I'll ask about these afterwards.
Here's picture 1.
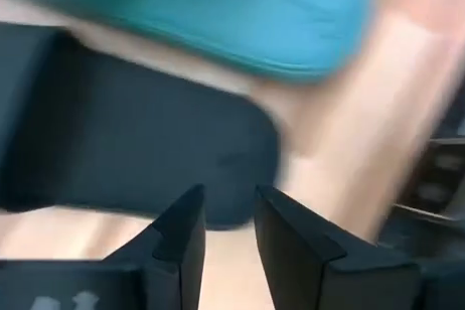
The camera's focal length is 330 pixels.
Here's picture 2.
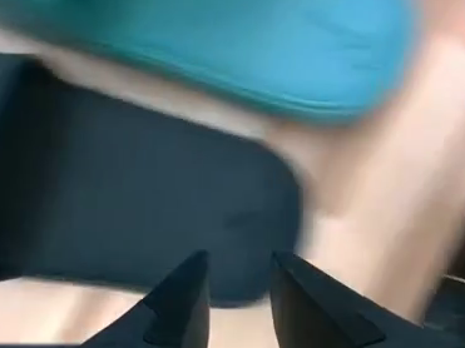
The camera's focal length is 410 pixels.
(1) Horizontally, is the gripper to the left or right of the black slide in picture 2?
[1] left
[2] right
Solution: 2
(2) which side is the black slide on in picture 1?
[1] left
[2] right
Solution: 1
